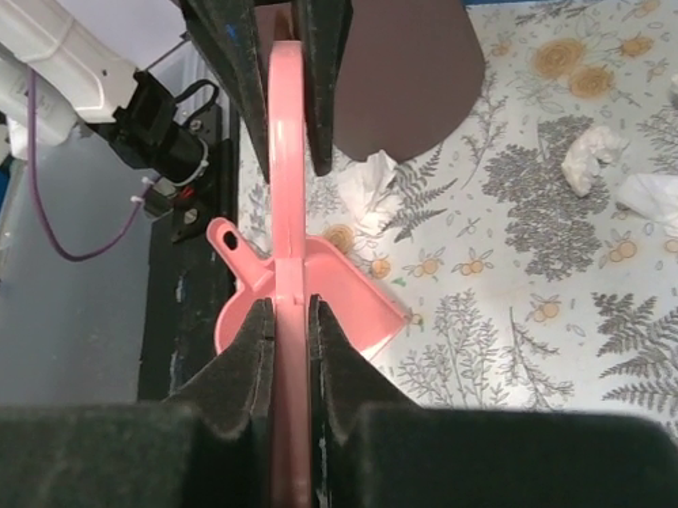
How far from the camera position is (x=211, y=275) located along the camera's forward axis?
556 millimetres

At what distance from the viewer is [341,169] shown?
1.689 feet

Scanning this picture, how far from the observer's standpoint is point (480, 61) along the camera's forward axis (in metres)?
0.456

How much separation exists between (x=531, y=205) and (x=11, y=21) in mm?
442

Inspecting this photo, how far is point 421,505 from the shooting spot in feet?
0.100

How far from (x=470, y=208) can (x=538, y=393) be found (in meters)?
0.147

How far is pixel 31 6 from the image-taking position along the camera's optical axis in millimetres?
426

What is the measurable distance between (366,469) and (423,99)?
1.370 feet

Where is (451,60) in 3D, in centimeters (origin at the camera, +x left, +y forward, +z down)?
(-8.7, 41.8, -15.1)

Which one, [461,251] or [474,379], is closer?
[474,379]

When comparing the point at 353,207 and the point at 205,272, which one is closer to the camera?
the point at 353,207

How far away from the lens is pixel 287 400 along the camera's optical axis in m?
0.104

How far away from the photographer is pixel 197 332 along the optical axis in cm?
53.0

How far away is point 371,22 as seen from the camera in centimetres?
35.7

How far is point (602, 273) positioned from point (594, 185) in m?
0.066

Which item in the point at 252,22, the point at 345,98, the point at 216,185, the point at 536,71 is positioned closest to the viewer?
the point at 252,22

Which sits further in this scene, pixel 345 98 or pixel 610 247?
pixel 345 98

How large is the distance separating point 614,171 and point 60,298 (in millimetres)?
671

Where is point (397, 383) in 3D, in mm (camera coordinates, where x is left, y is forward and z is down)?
(-42, 391, 94)

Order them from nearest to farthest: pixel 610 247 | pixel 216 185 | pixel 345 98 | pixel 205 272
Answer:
pixel 610 247, pixel 345 98, pixel 205 272, pixel 216 185

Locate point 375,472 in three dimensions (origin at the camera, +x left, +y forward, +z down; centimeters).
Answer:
(-0.2, 3.2, 1.3)

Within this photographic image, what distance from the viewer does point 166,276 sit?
59.5 cm

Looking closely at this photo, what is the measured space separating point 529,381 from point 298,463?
0.280 m
